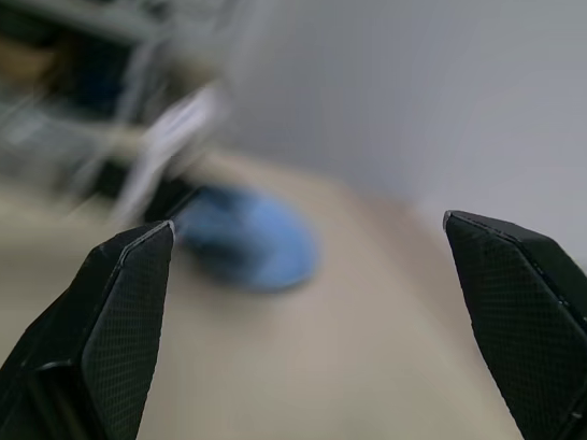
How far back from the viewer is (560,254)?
74 millimetres

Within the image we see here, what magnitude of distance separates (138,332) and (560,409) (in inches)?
2.75

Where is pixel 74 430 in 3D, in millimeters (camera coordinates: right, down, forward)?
(-32, 31, 60)

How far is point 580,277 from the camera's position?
0.070 m

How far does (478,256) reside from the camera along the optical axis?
3.53 inches

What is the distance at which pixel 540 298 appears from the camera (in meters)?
0.070

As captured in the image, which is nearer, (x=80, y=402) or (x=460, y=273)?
(x=80, y=402)

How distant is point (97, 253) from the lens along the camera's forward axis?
7.3 centimetres

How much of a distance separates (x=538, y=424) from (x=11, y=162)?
0.295 metres

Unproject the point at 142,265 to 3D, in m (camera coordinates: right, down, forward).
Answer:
(-0.029, 0.009, 0.080)

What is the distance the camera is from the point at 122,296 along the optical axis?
0.069 m

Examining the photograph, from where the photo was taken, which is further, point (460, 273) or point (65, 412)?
point (460, 273)

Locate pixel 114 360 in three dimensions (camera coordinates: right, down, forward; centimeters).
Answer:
(-2.8, 2.2, 6.6)

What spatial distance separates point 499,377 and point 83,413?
0.073 metres

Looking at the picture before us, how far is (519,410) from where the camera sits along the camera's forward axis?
7.7cm

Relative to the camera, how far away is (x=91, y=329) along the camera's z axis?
0.197 ft

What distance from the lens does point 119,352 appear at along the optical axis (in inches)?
2.68
